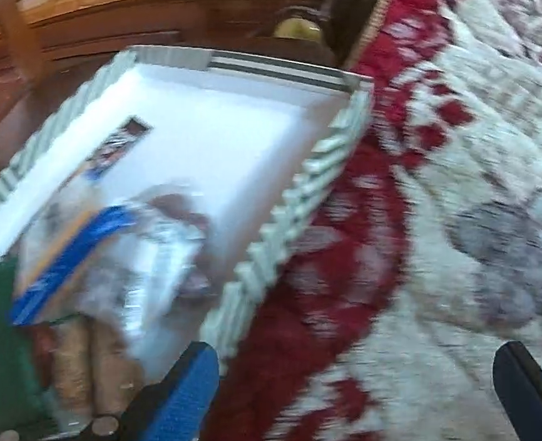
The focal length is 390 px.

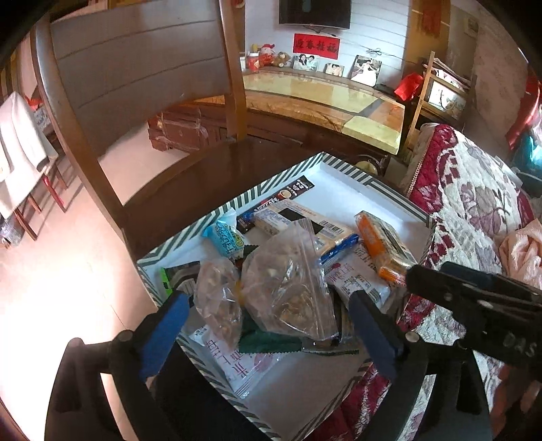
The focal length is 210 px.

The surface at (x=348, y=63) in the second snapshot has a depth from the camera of 1312 mm.
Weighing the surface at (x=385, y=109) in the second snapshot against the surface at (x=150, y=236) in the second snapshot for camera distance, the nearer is the surface at (x=150, y=236) in the second snapshot.
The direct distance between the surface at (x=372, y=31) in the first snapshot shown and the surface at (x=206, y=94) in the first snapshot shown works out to 189 mm.
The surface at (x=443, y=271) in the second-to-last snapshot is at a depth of 173 mm.
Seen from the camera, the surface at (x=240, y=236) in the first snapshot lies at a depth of 205 mm.
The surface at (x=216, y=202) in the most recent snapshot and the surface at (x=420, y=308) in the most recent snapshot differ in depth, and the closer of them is the surface at (x=420, y=308) in the most recent snapshot.
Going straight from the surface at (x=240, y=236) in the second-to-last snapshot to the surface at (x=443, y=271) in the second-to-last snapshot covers 107 mm.
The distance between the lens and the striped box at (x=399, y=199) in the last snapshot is 263 mm.
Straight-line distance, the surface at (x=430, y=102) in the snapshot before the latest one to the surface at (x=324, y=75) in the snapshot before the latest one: 86 mm.
